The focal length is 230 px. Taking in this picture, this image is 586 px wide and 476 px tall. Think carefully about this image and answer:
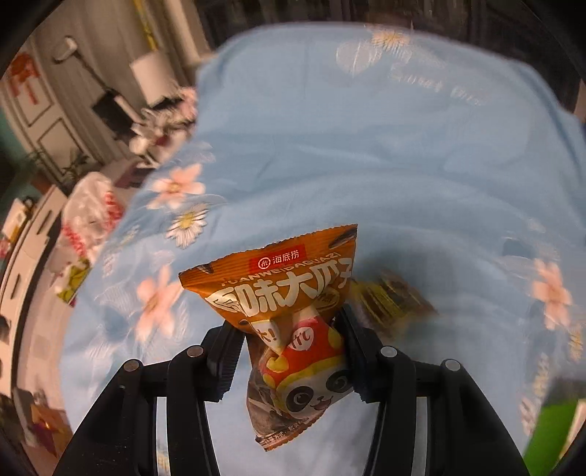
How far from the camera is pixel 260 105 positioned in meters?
0.359

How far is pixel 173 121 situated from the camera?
429 mm

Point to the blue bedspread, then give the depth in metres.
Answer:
(366,146), 0.306 metres

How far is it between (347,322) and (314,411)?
45mm

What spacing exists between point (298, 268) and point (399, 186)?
0.771 ft

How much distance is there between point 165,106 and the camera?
43.3 cm

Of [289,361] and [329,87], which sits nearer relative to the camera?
[289,361]

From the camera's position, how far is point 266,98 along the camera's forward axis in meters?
0.350

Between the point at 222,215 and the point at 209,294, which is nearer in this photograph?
the point at 209,294

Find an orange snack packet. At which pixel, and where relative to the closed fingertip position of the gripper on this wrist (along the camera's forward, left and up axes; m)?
(293, 315), offset (-0.036, 0.000, 0.009)

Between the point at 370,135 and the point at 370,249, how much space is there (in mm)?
205

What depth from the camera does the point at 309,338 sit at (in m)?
0.090

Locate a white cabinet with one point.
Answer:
(44,110)

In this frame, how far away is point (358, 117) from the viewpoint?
313 mm

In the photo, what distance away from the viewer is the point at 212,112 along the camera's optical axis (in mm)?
393

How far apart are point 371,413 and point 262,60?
0.549 meters

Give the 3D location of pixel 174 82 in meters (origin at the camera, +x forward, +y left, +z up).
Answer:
(0.654, 0.487, 0.700)

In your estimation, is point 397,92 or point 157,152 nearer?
point 397,92

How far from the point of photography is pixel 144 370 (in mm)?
67

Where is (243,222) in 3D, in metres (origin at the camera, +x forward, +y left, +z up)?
(0.269, 0.058, 0.034)
